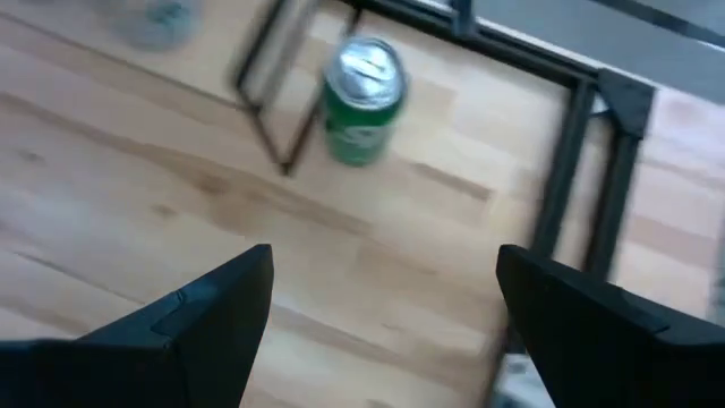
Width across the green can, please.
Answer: My estimate is 5.6 cm.
